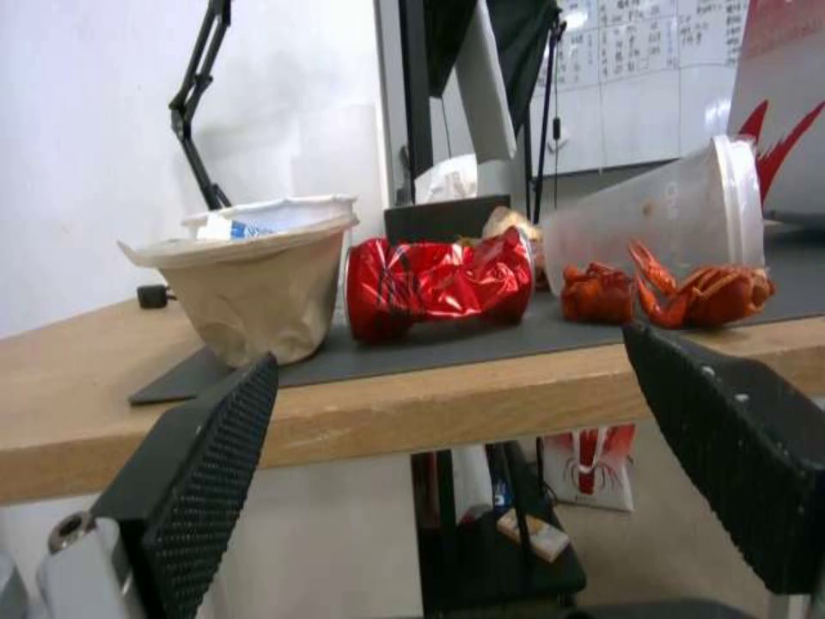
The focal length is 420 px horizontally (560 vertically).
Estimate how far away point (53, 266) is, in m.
0.86
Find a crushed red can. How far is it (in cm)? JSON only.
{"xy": [405, 284], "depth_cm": 30.5}
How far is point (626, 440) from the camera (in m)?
1.36
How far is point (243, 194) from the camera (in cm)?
85.6
